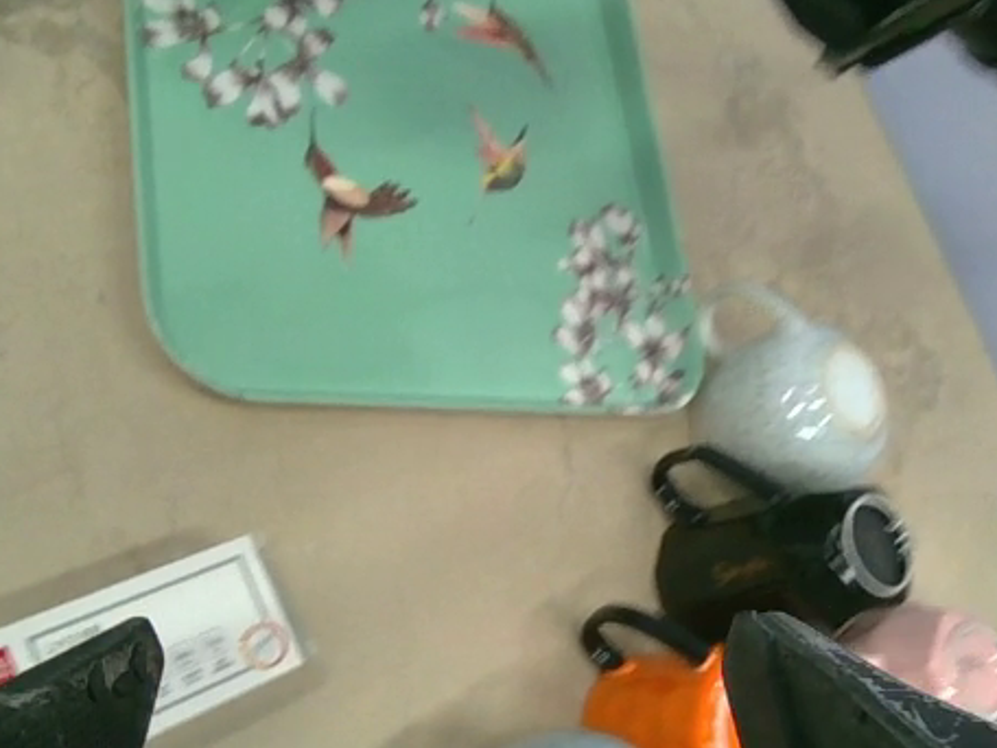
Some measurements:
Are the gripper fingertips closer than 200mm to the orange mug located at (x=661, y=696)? No
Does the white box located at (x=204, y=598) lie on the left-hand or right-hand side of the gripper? Relative to the end effector, the white box located at (x=204, y=598) falls on the left.
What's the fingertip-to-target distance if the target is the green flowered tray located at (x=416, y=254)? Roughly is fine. The straight-line distance between the gripper tips and the green flowered tray located at (x=416, y=254) is 36cm.
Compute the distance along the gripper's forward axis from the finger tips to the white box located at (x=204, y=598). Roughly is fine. To be level with the white box located at (x=204, y=598), the gripper must still advance 12cm.
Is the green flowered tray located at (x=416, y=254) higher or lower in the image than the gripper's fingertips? In the image, the green flowered tray located at (x=416, y=254) appears higher than the gripper's fingertips.
